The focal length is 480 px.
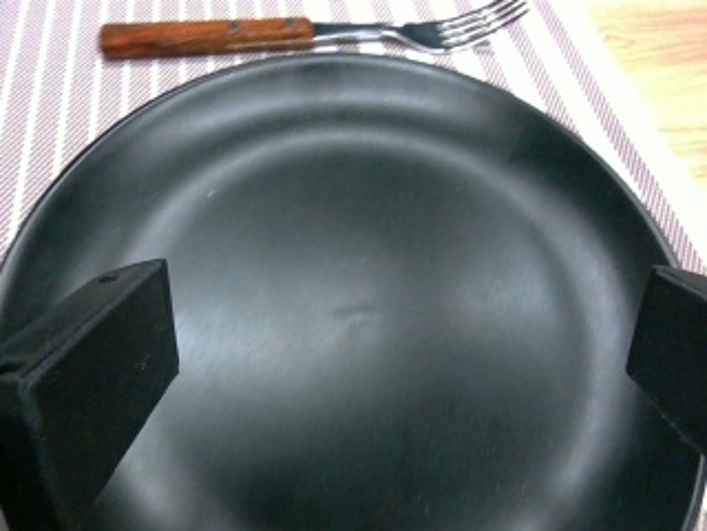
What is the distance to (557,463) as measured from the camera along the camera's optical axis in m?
0.146

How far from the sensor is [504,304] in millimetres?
171

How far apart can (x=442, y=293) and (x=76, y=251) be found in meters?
0.128

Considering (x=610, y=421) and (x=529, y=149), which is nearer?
(x=610, y=421)

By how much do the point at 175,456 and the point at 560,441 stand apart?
11.8cm

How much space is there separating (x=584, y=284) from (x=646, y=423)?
5.0cm

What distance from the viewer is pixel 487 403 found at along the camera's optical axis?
155 millimetres

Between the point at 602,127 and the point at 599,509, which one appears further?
the point at 602,127

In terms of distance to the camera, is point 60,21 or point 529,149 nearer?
point 529,149

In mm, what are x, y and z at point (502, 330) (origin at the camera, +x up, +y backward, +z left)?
(-23, -167, -52)

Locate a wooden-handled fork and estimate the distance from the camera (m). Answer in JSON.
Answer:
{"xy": [310, 29], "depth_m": 0.228}

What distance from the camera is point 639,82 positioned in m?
0.236

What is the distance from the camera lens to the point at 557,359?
162mm

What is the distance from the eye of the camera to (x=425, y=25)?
24.6 centimetres

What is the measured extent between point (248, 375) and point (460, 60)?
0.592 ft

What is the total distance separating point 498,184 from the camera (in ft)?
0.624

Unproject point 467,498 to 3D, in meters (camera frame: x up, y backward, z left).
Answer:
(-0.069, -0.141, -0.034)

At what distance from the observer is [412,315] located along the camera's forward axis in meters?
0.168

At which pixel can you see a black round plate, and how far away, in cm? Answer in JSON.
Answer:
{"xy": [365, 299], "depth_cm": 17.0}
